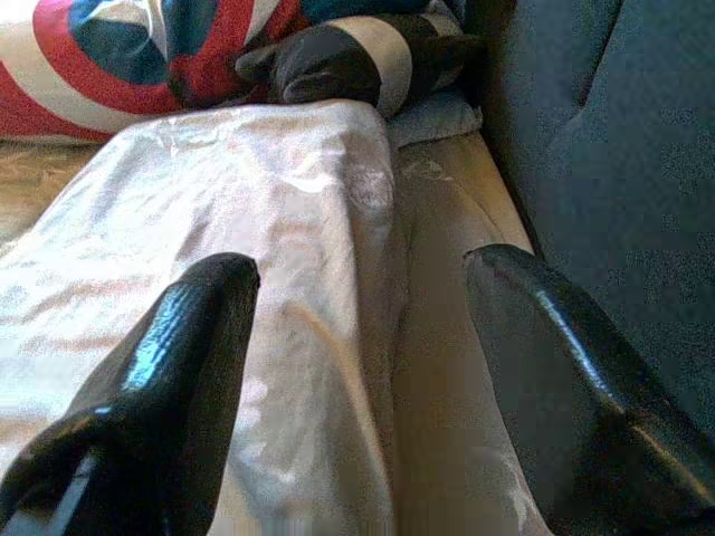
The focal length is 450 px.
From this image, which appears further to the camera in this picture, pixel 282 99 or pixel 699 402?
pixel 282 99

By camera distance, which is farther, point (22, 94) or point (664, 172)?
point (22, 94)

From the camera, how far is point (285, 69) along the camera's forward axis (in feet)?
1.779

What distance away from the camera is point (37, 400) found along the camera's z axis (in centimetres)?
27.7

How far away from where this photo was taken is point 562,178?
0.416m

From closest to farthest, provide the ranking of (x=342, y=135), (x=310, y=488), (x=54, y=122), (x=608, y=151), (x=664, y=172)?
(x=310, y=488) → (x=664, y=172) → (x=608, y=151) → (x=342, y=135) → (x=54, y=122)

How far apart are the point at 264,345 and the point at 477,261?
0.207m

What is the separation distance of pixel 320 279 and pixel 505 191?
353mm

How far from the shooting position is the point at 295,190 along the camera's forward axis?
0.404m

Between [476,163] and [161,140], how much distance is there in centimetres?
40.9

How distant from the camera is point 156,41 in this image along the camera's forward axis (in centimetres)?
57.8

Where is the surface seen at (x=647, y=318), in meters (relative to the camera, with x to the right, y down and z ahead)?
(0.195, 0.037, 0.298)

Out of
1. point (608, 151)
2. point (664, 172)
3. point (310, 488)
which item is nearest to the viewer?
point (310, 488)

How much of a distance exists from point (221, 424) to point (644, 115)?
333 millimetres

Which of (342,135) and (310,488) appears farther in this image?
(342,135)

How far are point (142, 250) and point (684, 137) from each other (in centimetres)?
39.4

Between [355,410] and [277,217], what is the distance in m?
0.183

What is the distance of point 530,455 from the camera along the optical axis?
7.7cm

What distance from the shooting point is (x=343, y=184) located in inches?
15.61

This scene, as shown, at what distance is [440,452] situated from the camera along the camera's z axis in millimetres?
364

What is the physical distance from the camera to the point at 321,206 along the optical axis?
37.9cm

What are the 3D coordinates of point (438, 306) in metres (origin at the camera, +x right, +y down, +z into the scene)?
(0.088, 0.044, 0.466)

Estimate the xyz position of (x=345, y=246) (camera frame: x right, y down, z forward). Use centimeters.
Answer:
(-0.6, -1.3, 34.2)
